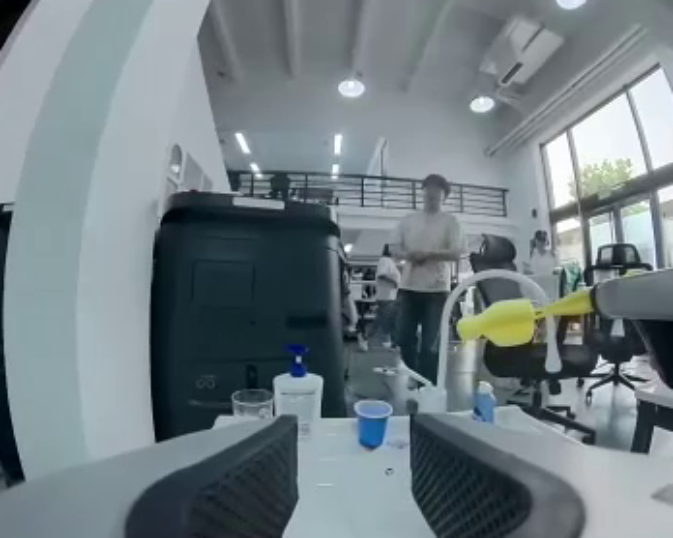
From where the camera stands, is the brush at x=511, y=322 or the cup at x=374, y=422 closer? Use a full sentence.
Between the brush at x=511, y=322 and the cup at x=374, y=422, the lens is nearest to the brush.
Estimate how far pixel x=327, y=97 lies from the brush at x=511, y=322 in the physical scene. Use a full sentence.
The segment joining the brush at x=511, y=322 and pixel x=327, y=97 has a length of 6.39 m.
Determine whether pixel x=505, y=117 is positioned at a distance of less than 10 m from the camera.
yes
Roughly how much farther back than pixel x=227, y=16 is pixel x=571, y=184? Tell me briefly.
Depth-wise, pixel x=571, y=184 exceeds pixel x=227, y=16 by 0.72 m.
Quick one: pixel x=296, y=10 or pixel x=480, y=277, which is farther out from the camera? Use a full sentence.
Of pixel x=480, y=277 and pixel x=296, y=10, the one with the larger depth is pixel x=296, y=10.
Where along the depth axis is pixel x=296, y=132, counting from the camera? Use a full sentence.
From where the picture was taken, pixel x=296, y=132 is about 5.71 m away.
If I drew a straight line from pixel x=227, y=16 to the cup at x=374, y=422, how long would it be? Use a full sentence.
Measured point to point, pixel x=227, y=16 and the cup at x=374, y=422 are 5.93 m apart.
